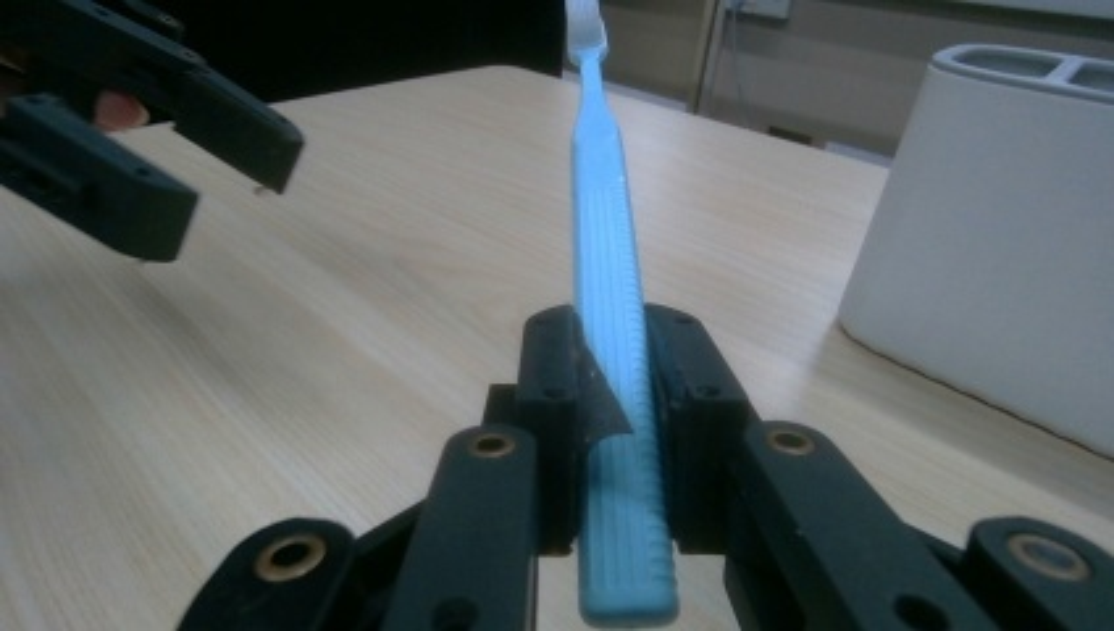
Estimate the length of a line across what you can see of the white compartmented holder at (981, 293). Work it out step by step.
Actual size: about 13.4 cm
Edge pixels: (977, 46), (977, 395)
Apparent size = 395 - 46 = 349 px
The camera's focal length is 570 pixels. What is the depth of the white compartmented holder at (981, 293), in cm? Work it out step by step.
Depth = focal length * actual size / apparent size = 570 * 13.4 / 349 = 21.9 cm
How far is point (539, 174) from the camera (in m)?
0.38
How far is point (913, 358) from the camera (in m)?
0.23
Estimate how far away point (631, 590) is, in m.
0.07
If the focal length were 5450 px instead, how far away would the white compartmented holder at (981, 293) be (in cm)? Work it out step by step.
Depth = focal length * actual size / apparent size = 5450 * 13.4 / 349 = 209.3 cm
